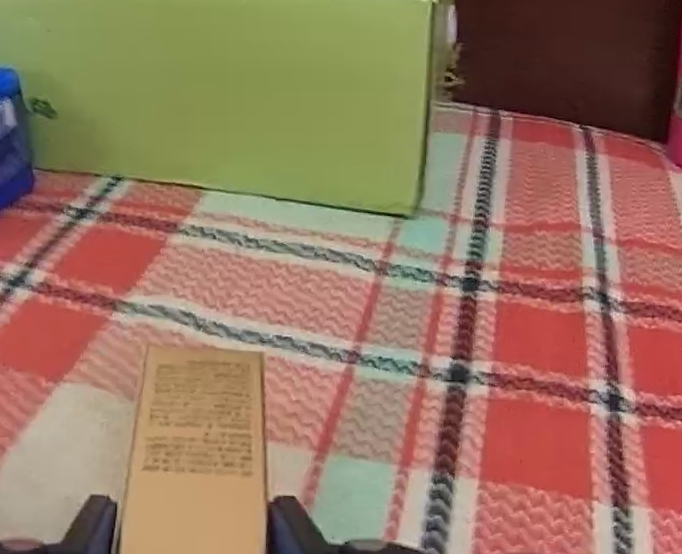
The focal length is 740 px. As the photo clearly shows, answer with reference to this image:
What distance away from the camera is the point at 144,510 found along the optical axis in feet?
0.411

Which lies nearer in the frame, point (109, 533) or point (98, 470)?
point (109, 533)

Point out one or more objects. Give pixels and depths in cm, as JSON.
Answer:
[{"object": "long gold box", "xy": [197, 485], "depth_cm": 13.2}]

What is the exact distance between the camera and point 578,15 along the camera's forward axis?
0.390 m

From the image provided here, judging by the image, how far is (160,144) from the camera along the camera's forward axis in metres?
0.298

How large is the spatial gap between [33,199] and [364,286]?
146mm

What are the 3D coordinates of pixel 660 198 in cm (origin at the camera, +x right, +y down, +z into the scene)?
(15.1, -3.8, 32.6)

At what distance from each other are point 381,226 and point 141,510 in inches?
7.42

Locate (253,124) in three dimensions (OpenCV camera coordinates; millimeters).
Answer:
(-33, -59, 285)

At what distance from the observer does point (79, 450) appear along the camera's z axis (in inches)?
7.31

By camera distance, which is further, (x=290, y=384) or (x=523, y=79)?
(x=523, y=79)

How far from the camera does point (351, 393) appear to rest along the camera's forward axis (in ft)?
0.715

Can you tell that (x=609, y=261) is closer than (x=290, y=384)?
No

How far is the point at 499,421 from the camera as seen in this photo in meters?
0.212

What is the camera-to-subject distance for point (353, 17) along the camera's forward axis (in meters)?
0.253

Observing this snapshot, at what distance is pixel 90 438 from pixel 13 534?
0.037 metres

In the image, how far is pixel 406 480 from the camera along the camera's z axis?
0.191 m

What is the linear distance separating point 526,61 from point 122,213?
0.250 meters
